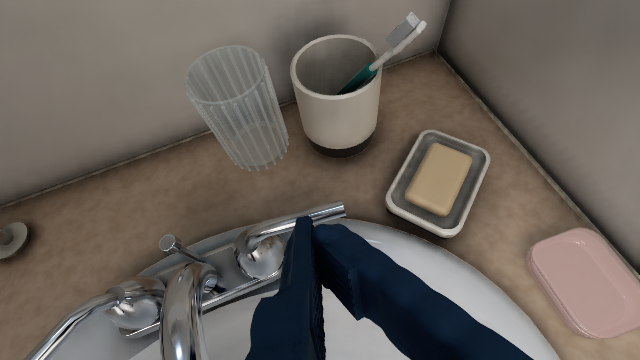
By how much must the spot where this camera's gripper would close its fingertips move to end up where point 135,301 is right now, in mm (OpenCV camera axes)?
(-143, 57, 37)

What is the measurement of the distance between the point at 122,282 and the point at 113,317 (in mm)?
26

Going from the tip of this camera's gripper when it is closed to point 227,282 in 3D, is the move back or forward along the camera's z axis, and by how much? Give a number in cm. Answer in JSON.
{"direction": "forward", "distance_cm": 6.7}

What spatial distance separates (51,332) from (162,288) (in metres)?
0.076

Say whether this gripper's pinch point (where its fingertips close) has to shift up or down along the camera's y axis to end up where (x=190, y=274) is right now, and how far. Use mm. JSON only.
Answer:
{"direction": "down", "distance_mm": 33}

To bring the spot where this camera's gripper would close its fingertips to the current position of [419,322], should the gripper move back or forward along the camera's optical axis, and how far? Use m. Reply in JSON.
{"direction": "back", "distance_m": 0.092}

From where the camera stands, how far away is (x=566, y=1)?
243 millimetres

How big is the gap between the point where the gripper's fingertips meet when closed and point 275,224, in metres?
0.039

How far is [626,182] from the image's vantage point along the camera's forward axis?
0.249 metres

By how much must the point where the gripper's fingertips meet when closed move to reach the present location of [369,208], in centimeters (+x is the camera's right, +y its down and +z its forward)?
(5.5, -0.8, 12.1)

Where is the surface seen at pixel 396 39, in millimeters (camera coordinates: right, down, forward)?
(55, -101, 216)

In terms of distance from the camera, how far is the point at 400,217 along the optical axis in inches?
11.89

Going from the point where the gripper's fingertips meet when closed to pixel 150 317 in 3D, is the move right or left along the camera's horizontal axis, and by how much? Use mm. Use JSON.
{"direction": "left", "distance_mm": 139}

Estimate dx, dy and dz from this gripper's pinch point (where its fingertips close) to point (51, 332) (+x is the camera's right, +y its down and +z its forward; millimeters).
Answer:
(-178, 64, 3)

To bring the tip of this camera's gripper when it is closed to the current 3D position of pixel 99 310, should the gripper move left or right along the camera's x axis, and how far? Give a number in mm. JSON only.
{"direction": "left", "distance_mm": 159}

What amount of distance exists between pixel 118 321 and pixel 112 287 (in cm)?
2.7

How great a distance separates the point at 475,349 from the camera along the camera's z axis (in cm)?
9.1

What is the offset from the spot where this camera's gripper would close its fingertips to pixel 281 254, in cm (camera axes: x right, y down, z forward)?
(-3.2, 2.7, 6.7)

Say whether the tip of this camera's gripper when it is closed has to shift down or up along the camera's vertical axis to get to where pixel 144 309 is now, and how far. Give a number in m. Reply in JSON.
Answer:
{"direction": "down", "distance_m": 0.066}

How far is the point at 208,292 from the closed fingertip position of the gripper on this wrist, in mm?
130
